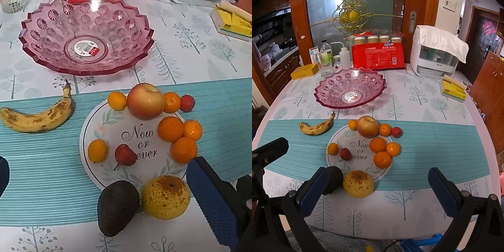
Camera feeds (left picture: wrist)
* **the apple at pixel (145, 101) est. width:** 63 millimetres
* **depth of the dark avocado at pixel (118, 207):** 244 millimetres
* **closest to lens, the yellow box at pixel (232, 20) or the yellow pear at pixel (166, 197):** The yellow pear
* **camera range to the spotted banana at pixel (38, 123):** 330 millimetres
